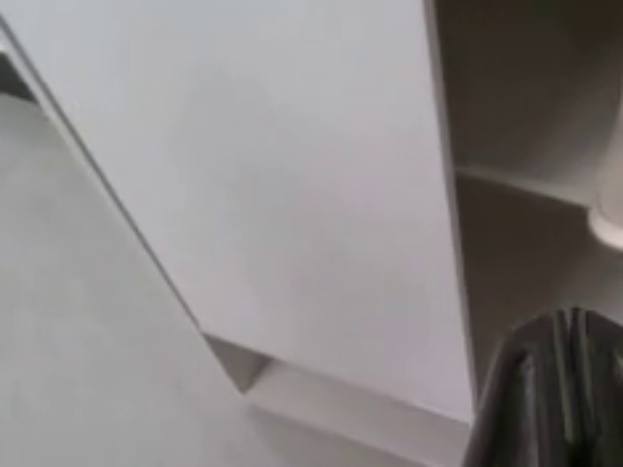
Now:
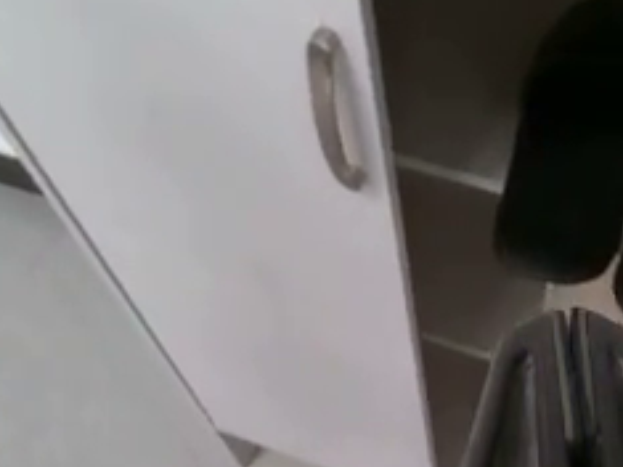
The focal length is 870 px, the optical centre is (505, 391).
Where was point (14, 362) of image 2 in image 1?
out of view
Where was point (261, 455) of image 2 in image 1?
[264, 372]
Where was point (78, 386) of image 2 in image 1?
[51, 304]
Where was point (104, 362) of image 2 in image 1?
[82, 278]
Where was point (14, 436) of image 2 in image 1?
out of view
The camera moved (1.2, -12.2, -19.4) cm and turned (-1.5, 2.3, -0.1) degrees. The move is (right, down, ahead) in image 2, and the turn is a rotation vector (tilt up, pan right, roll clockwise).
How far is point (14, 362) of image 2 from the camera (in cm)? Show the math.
Match in image 1: out of view, so can't triangulate
Depth ~ 120.1 cm
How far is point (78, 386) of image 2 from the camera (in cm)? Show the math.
Match in image 1: (51, 304)
Lens distortion: small
With the camera's turn undone = (51, 304) rotated by (1.5, -2.3, 0.1) degrees = (4, 278)
Disparity in y = 278 - 386 = -108 px
Pixels from centre = 278 - 391 = -113 px
Depth = (focal length * move down - pixels from centre * move ahead) / disparity = (870 * (-12.2) - (-113) * (-19.4)) / (-108) = (-10614 - 2192.2) / (-108) = -12806.2 / (-108) = 118.6 cm
